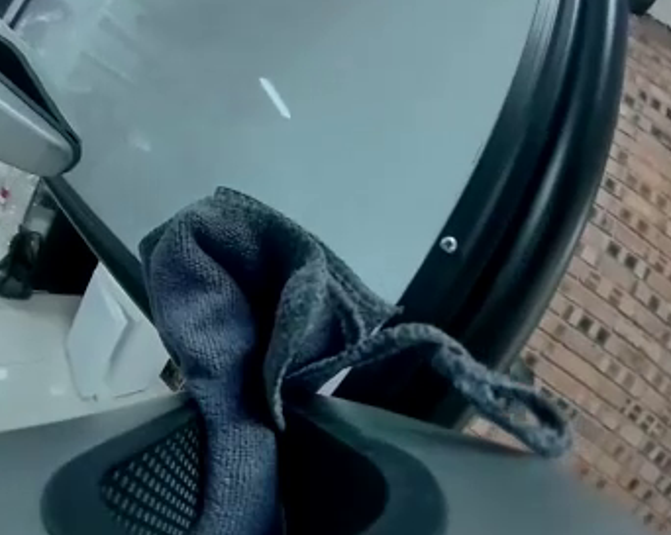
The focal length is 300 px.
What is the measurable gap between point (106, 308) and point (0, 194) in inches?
41.49

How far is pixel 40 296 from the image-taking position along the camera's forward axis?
0.766m

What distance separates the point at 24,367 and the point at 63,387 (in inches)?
5.46

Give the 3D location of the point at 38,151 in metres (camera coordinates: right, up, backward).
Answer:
(-0.140, 0.056, -0.089)

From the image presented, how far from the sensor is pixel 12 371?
1.662ft

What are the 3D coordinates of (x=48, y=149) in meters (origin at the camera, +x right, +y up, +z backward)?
(-0.137, 0.058, -0.094)

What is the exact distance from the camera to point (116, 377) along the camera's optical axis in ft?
2.305

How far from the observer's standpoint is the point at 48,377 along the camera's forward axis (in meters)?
0.600

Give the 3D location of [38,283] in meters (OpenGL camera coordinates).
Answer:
(-1.085, -0.080, -0.745)

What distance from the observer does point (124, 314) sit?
0.675 m

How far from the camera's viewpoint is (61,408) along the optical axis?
57.2 centimetres

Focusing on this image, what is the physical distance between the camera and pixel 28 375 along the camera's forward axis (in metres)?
0.546

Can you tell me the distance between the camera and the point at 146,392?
2.703ft

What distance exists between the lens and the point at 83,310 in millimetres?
708
